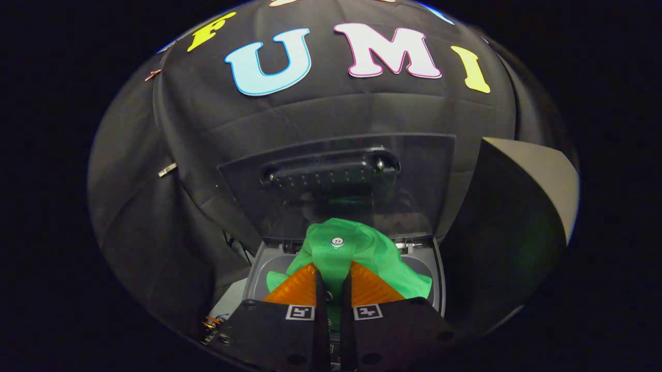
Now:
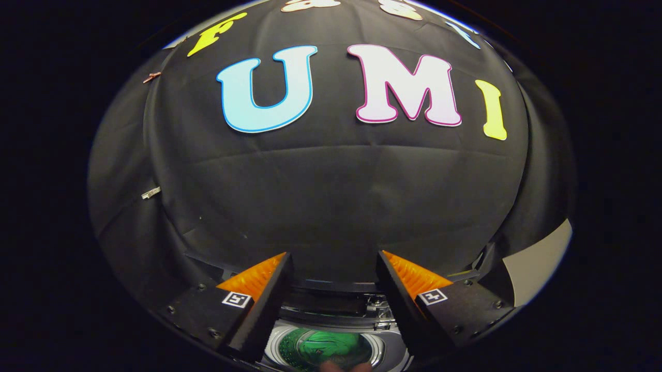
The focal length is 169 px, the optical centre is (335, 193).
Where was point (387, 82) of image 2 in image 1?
[370, 48]
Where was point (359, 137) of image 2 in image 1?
[353, 88]
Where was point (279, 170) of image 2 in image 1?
[289, 122]
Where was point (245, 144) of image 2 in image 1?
[257, 104]
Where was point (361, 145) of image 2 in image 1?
[356, 95]
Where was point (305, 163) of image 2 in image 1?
[311, 113]
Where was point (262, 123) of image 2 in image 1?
[271, 86]
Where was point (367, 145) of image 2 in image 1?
[361, 94]
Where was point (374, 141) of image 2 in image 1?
[366, 90]
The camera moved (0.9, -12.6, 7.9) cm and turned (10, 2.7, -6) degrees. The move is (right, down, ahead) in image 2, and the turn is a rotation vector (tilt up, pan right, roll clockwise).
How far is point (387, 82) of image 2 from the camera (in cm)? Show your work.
Same point in image 1: (370, 48)
Lens distortion: too large to triangulate
Depth by eye ≈ 36.0 cm
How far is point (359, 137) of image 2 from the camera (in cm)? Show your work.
Same point in image 1: (353, 88)
Lens distortion: too large to triangulate
Depth by eye ≈ 43.7 cm
